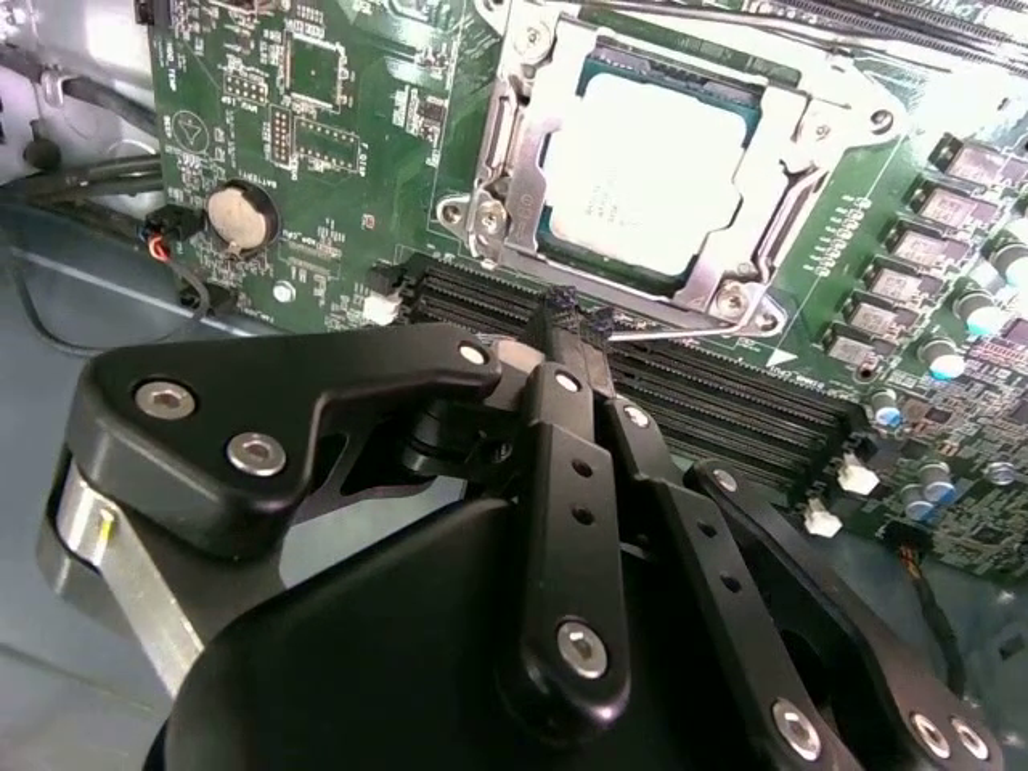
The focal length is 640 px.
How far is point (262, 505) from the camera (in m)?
0.067
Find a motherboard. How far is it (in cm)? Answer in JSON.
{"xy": [779, 185], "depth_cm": 15.2}
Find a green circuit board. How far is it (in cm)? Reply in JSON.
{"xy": [341, 105], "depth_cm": 17.4}
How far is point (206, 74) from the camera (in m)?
0.180
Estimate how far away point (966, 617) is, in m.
0.194
